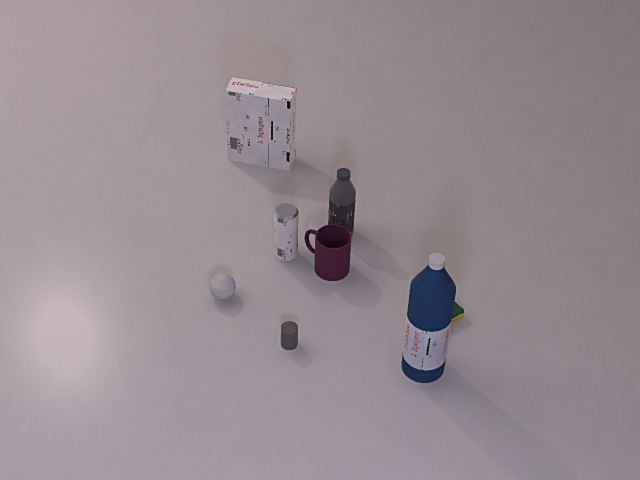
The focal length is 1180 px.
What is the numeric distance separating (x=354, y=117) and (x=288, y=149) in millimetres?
279

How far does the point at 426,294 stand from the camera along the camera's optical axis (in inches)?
87.91

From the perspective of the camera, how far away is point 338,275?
258.8 cm

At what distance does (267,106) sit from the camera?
8.997ft

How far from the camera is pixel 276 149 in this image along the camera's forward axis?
282.5cm

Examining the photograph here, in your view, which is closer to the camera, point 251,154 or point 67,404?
point 67,404

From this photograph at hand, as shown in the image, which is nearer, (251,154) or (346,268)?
(346,268)

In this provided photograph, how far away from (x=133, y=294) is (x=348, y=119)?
78.6 cm

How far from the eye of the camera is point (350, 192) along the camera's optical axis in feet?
8.54

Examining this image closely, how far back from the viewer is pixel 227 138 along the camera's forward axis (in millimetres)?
2838

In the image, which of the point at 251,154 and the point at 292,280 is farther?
the point at 251,154

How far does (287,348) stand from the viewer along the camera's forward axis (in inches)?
96.30

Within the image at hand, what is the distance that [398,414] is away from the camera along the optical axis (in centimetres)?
233.6

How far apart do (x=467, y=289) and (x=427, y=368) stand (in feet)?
0.95

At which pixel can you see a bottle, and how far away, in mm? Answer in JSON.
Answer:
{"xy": [428, 322], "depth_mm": 2271}

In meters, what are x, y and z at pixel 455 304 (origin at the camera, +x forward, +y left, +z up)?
(2.522, -0.289, -0.137)

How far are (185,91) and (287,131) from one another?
428mm

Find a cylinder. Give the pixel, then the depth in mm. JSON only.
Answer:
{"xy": [289, 335], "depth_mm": 2418}

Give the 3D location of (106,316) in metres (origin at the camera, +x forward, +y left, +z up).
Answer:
(2.504, 0.451, -0.162)
